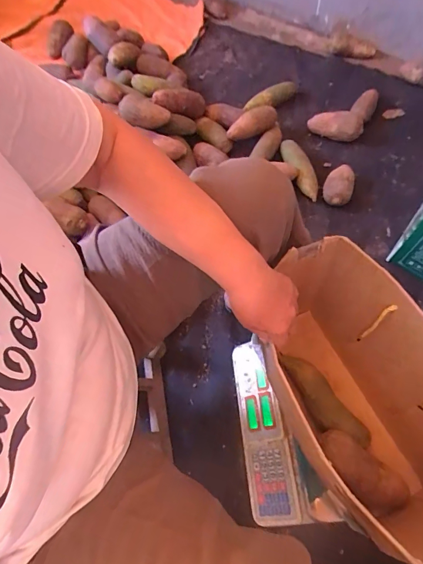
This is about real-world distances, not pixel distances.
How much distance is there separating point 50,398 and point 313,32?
1.344 meters

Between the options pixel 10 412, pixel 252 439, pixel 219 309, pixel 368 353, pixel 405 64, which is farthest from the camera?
pixel 405 64

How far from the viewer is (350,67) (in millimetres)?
1145

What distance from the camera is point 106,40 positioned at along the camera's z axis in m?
1.065

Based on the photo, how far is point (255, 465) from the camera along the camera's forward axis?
2.249 feet

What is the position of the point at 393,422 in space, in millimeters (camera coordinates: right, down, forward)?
(302, 233, 612)

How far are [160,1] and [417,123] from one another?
905mm

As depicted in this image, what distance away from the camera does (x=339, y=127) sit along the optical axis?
1.024 m

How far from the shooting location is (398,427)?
603mm

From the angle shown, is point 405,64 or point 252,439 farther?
point 405,64

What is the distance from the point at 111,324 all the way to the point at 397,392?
43.6 centimetres

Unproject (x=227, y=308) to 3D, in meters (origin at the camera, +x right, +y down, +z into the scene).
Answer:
(0.036, 0.062, 0.855)

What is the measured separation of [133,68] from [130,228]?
0.862 meters

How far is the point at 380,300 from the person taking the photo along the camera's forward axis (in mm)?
526

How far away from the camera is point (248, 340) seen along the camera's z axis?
0.779 metres

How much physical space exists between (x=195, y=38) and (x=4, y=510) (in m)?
1.316

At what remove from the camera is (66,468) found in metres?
0.321

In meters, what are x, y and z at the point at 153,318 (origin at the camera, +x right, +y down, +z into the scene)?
(-0.076, 0.049, 0.489)

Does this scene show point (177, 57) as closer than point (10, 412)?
No

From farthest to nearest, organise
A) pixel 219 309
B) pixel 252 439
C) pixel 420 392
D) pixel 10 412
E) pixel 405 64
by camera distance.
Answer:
pixel 405 64
pixel 219 309
pixel 252 439
pixel 420 392
pixel 10 412

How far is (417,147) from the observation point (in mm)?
1022

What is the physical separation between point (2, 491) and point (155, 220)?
257mm

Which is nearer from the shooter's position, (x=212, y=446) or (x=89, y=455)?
(x=89, y=455)
